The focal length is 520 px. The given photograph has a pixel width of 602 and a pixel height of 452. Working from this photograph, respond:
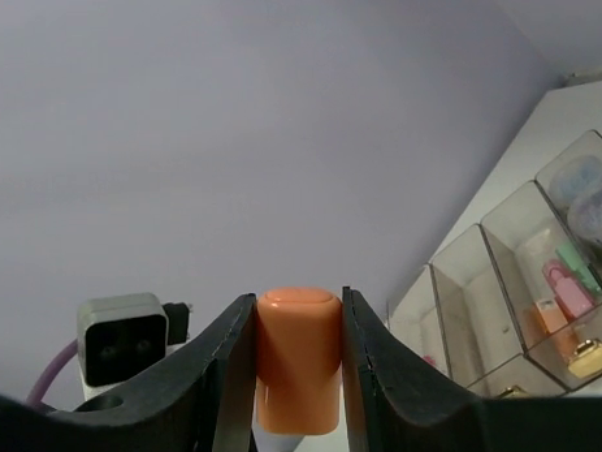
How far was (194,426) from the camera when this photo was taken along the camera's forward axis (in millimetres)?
75

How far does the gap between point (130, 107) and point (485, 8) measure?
0.534m

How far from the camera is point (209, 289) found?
712mm

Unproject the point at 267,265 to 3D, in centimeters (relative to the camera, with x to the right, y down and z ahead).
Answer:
(-4.7, 5.5, 72.8)

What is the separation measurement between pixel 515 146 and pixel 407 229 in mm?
204

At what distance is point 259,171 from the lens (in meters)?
0.711

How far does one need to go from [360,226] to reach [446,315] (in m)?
0.227

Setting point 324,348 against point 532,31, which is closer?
point 324,348

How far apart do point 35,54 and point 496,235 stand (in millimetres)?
591

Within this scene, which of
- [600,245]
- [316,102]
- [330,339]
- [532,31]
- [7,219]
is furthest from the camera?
[532,31]

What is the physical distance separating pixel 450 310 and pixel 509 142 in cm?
35.3

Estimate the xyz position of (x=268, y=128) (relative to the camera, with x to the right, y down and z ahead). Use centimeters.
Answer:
(-4.4, -13.3, 70.8)

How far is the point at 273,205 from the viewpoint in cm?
72.1

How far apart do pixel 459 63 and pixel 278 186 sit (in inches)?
13.04

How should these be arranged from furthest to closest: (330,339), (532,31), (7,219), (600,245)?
(532,31) > (7,219) > (600,245) > (330,339)

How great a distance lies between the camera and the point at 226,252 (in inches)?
28.03

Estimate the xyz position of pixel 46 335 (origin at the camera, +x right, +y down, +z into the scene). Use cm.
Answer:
(-32.9, 14.1, 66.7)

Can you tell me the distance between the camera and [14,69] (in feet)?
2.051

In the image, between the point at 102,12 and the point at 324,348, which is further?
the point at 102,12

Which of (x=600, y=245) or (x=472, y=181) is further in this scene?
(x=472, y=181)

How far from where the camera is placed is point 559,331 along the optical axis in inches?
15.90

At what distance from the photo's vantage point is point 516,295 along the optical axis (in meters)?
0.506

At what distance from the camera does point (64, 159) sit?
2.129 feet
